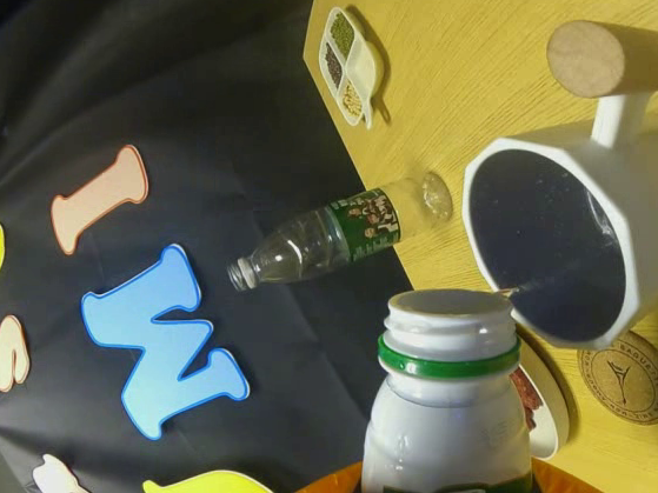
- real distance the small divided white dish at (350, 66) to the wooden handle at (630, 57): 16.2 in
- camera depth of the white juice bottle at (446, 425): 3.4 in
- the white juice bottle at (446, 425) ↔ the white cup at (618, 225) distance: 3.0 in
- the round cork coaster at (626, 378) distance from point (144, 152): 38.4 in
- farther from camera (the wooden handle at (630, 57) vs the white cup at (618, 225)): the white cup
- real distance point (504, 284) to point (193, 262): 27.2 in
